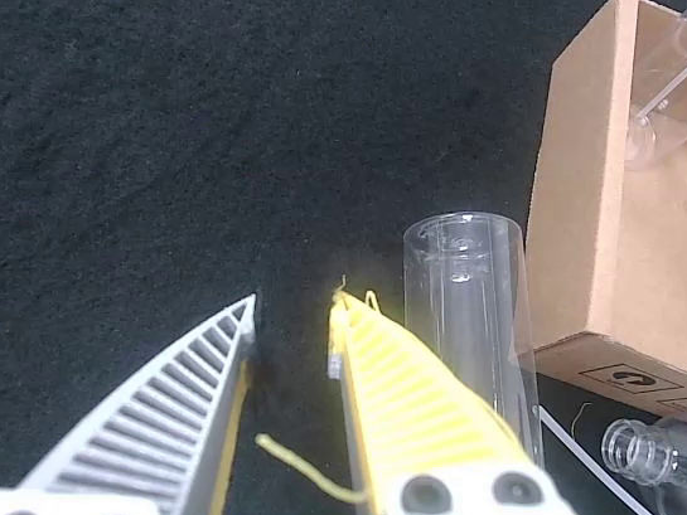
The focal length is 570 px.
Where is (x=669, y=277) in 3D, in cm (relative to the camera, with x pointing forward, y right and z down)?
(25.3, 14.1, 0.9)

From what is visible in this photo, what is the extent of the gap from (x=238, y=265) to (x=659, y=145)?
0.205 metres

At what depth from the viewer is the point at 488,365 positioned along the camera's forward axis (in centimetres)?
18.3

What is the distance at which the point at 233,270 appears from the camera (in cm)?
20.6

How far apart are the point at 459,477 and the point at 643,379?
0.142 meters

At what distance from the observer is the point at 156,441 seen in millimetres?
86

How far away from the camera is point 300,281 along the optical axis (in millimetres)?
211

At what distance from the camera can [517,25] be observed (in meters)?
0.285

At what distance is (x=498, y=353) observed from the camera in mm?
185

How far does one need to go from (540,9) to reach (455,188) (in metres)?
0.123

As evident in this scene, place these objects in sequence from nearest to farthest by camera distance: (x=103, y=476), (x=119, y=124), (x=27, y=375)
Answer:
1. (x=103, y=476)
2. (x=27, y=375)
3. (x=119, y=124)

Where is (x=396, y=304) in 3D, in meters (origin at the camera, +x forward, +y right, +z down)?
(0.217, 0.020, 0.017)

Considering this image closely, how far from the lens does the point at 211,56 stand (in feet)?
0.776

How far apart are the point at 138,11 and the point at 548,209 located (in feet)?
0.618

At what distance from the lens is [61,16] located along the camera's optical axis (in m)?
0.226

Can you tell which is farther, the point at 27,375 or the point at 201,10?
the point at 201,10

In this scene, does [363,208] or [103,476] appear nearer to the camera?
[103,476]

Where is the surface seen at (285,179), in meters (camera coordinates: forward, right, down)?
(0.224, -0.023, -0.031)

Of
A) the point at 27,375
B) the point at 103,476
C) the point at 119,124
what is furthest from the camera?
the point at 119,124

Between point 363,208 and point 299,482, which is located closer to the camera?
point 299,482

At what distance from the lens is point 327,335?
0.205 meters

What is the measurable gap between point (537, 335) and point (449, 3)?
0.172 meters

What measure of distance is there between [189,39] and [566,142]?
16.3cm
